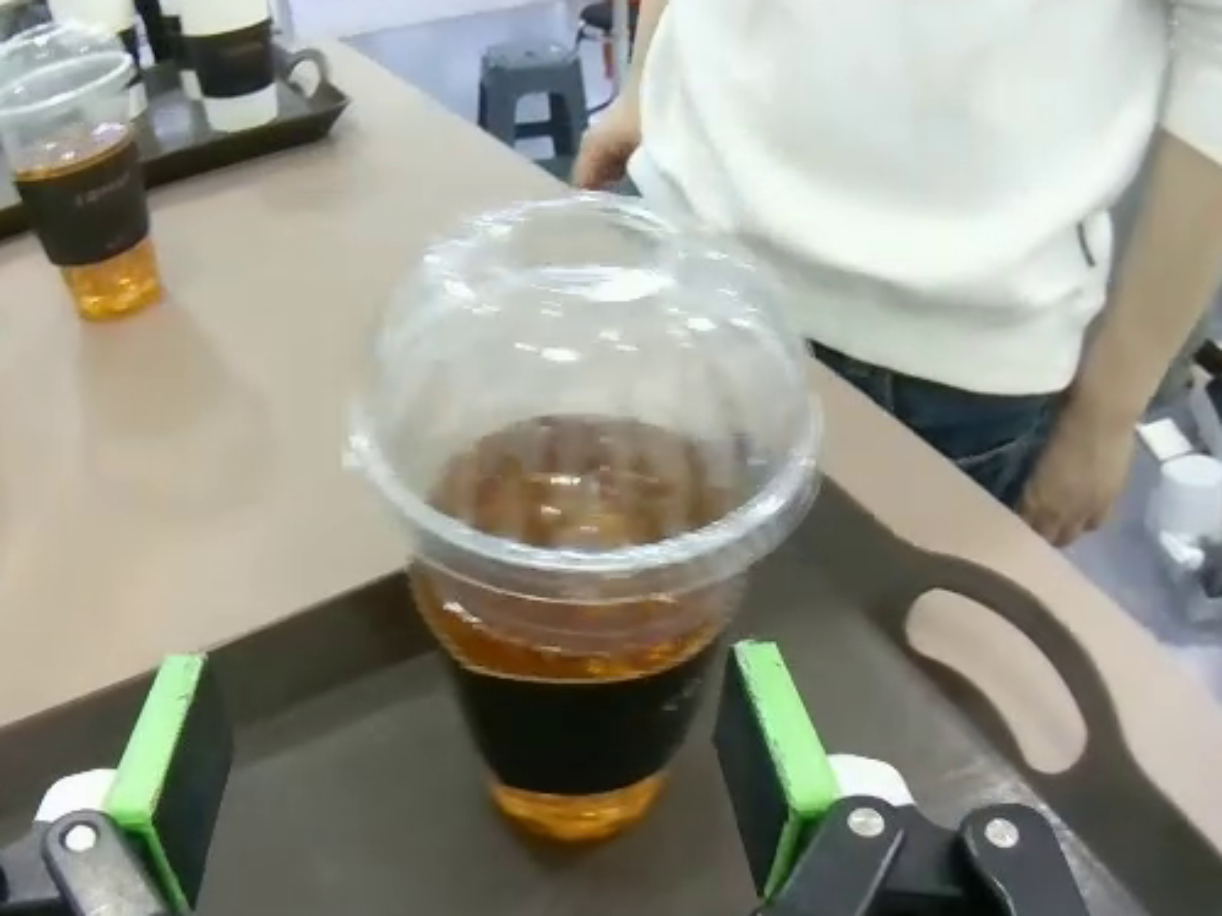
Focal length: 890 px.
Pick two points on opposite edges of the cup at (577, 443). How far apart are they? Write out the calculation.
Actual size ~ 10.8 cm
Edge pixels: (454, 681), (689, 229)
Size in the image = sqrt((689 - 454)**2 + (681 - 229)**2) = 509 px
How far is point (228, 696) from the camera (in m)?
0.28
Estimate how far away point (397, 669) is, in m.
0.30
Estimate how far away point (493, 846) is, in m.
0.25
